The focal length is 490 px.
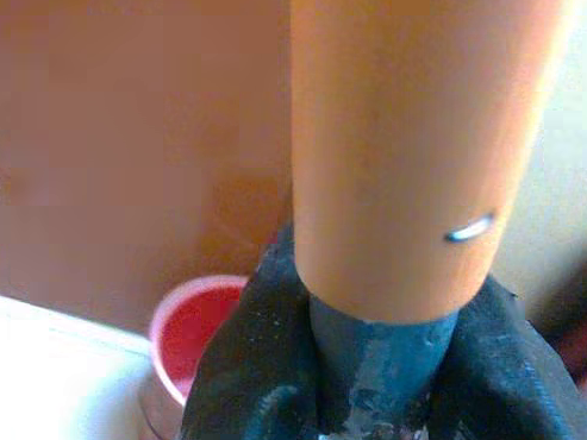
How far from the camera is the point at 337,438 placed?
0.077 m

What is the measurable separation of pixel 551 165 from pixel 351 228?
2.451 feet

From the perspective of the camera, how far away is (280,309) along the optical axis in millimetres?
69

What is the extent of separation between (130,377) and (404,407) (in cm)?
94.2

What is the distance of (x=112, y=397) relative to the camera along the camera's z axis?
0.875 metres

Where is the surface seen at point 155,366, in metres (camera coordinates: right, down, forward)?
(-0.178, 0.191, 0.635)

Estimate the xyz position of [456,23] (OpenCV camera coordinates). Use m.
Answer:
(0.017, -0.020, 0.049)

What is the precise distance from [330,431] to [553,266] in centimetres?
88.7

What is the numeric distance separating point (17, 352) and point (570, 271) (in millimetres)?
969

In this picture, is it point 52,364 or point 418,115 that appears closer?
point 418,115

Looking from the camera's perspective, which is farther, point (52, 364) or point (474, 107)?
point (52, 364)

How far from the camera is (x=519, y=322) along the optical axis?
0.067 metres

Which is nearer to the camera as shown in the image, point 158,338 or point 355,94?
point 355,94

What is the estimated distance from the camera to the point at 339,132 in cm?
6.0

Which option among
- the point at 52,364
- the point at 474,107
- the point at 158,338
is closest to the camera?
the point at 474,107

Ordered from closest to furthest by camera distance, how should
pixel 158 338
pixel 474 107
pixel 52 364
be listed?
pixel 474 107 < pixel 158 338 < pixel 52 364

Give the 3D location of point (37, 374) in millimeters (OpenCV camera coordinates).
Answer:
(-443, 268, 857)

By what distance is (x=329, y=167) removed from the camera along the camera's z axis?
2.52 inches

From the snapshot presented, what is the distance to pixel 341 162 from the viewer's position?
0.062 m

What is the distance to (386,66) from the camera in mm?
53

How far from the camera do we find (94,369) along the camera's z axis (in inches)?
35.35
